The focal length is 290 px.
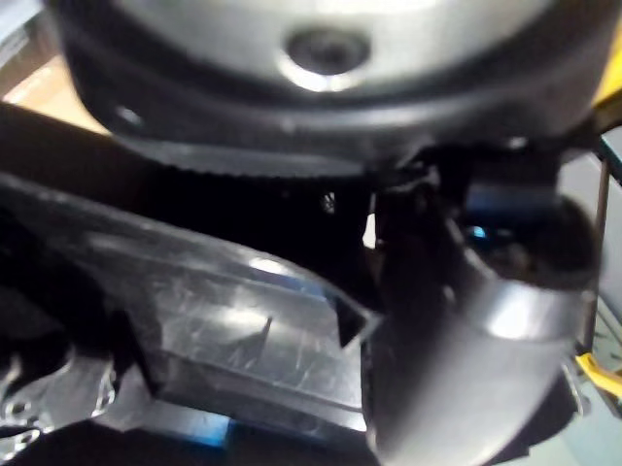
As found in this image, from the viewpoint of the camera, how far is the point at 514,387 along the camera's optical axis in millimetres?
47

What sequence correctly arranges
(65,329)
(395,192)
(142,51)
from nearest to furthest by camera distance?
(142,51), (395,192), (65,329)

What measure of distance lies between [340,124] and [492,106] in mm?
22

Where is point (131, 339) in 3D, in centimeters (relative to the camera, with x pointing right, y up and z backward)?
(-7.9, -3.6, -11.9)

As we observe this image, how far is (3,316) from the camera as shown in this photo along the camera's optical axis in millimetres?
85

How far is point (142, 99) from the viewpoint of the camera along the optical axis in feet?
0.15

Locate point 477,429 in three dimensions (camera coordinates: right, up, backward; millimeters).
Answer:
(28, -32, -53)

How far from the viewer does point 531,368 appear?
0.04 m

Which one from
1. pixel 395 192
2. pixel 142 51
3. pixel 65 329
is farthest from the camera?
pixel 65 329

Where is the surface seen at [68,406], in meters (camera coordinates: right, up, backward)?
(-0.087, -0.052, -0.097)

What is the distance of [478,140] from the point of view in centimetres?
4.6

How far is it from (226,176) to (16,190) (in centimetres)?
6.1

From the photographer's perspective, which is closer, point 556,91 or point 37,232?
point 556,91

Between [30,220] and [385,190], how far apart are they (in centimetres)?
11.0

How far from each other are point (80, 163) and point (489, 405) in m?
0.10

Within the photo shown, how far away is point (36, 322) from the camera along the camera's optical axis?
0.09 metres

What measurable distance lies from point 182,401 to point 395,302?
4.80 inches

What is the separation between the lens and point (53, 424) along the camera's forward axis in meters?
0.10

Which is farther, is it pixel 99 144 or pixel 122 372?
pixel 122 372

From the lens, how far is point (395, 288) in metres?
0.06

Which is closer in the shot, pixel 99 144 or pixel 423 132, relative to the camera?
pixel 423 132

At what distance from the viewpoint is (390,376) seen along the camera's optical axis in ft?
0.20

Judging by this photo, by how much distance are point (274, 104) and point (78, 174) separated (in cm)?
5.4
